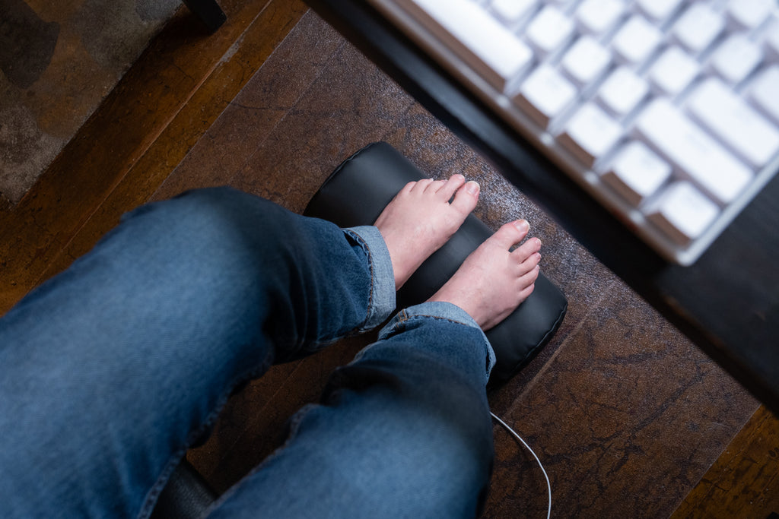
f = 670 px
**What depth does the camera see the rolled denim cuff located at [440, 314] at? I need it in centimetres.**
94.5

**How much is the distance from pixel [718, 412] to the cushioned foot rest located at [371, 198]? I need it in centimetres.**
65.3

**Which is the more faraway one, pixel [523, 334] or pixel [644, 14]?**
pixel [523, 334]

